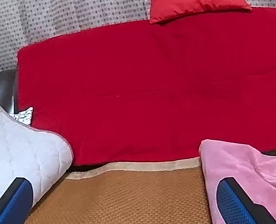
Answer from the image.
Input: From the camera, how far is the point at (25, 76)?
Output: 95.1 cm
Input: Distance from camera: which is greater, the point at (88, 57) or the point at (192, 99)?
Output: the point at (88, 57)
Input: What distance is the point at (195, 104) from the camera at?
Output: 76.5 cm
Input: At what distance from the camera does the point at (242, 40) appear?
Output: 74.6 cm
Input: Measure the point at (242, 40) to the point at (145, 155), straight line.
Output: 51.5 cm
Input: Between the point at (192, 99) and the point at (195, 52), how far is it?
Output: 16.3 cm
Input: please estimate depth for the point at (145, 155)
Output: 73.8 cm
